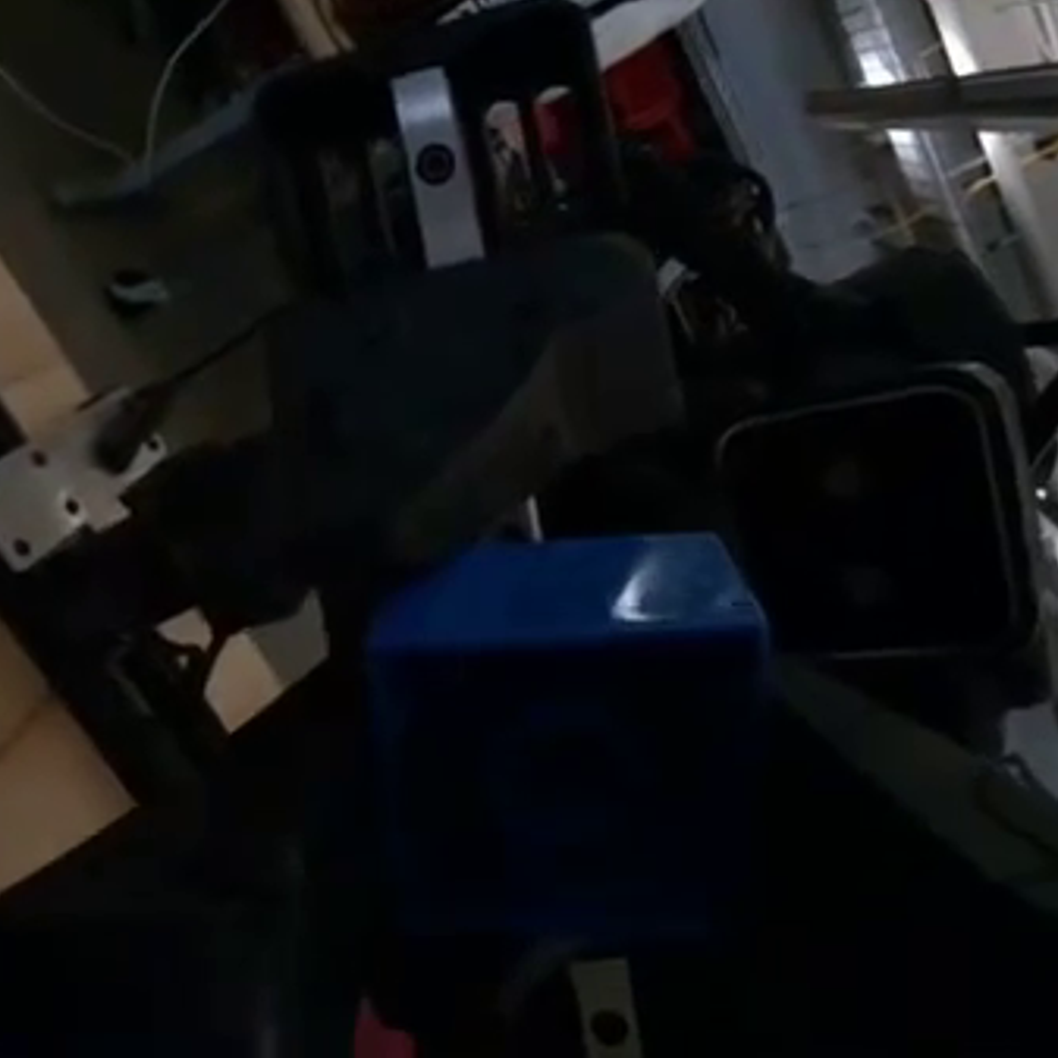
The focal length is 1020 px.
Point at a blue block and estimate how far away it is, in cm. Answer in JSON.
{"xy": [569, 654], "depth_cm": 8.3}
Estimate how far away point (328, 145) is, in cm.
17.4
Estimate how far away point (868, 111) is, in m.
4.444
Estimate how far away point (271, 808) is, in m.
0.066
